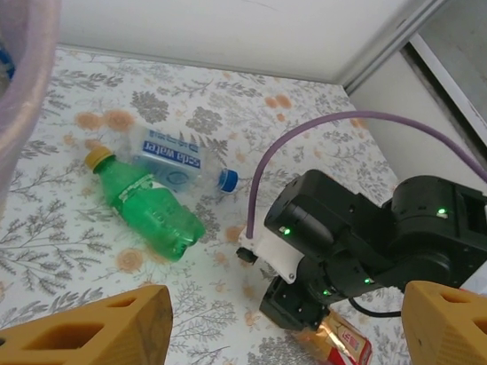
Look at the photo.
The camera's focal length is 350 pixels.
### Operator question: how far should I jog the arm left/right and up/down to center on the bottle located at <350, 348> in inches?
right 3.3 / down 12.3

### Forward distance along the gripper's pointing direction, fingertips to the bottle located at <350, 348> in inches? Just the number.
8.9

